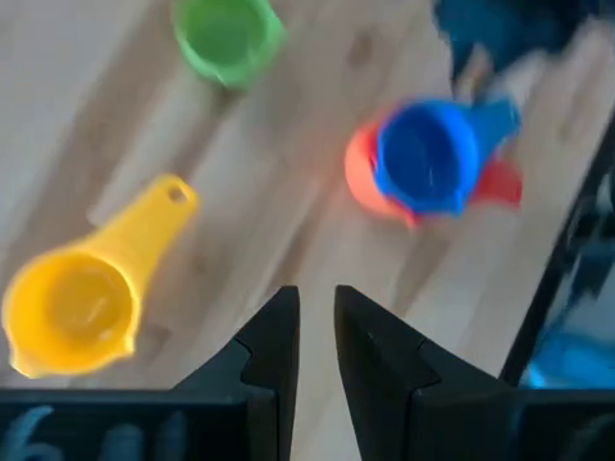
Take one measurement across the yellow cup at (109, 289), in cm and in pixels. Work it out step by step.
Actual span ≈ 6.4 cm
Edges: (78, 240), (137, 331)
Span in pixels = √((137 - 78)² + (331 - 240)²) = 108 px
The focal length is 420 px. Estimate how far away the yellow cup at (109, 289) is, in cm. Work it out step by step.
Depth = focal length · actual span / span in pixels = 420 · 6.4 / 108 = 24.9 cm
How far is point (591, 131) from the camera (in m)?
0.402
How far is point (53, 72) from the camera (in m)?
0.274
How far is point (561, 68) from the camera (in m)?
0.393
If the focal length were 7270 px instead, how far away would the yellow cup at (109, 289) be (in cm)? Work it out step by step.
Depth = focal length · actual span / span in pixels = 7270 · 6.4 / 108 = 430.8 cm
